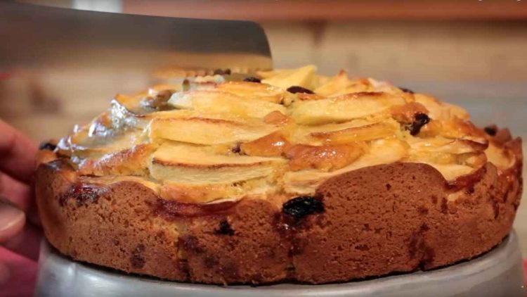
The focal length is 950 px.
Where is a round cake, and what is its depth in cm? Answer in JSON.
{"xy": [278, 181], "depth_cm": 41.3}
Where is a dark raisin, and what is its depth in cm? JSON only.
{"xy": [303, 206], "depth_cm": 40.8}
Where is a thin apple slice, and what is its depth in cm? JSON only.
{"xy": [207, 166], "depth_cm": 41.1}
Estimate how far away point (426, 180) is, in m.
0.418
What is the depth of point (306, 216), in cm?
40.8
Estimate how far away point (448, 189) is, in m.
0.424
